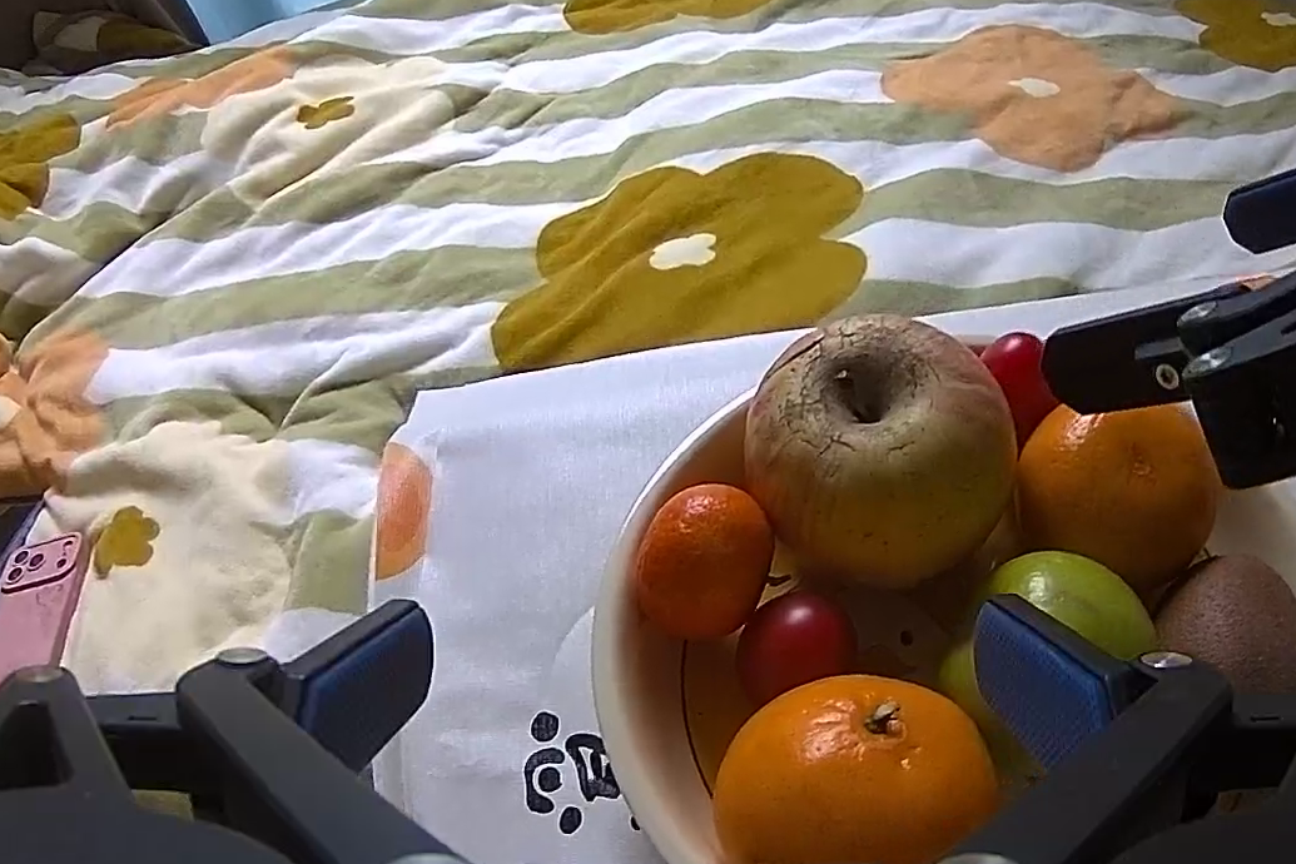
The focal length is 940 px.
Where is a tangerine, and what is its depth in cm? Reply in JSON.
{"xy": [704, 557], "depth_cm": 22.2}
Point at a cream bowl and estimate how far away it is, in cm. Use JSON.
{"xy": [617, 658], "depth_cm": 21.6}
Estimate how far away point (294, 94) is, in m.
0.90
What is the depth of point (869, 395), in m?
0.23
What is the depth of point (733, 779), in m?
0.18
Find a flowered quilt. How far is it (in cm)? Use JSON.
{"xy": [693, 157], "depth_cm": 76.2}
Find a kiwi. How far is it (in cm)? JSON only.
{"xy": [1237, 620], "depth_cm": 19.8}
